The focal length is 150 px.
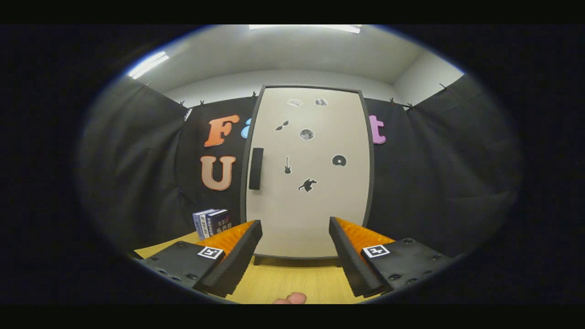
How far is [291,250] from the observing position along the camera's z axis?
0.455 m

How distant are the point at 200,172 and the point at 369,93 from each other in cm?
238.9

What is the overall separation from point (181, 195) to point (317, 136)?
1269 millimetres

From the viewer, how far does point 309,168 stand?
0.460 meters

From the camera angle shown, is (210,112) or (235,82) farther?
(235,82)

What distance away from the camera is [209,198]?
1033 mm

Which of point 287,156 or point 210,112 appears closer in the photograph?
point 287,156

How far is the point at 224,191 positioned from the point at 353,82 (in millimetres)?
2334

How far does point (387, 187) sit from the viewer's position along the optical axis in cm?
96.3

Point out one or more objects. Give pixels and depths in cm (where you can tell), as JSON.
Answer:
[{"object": "pale door", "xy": [311, 183], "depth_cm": 45.7}, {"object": "wooden table", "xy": [297, 283]}]

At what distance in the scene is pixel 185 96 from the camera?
1.709 m

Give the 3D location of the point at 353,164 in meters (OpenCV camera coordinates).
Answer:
(0.190, -0.023, 0.460)

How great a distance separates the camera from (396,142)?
3.279 ft

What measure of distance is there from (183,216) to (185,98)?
215.9 cm

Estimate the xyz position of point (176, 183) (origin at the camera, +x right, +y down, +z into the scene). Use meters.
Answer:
(-1.062, 0.133, 1.023)

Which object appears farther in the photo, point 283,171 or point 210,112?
point 210,112

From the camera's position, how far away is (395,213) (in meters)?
0.938

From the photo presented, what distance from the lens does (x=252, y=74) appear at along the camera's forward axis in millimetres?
1738
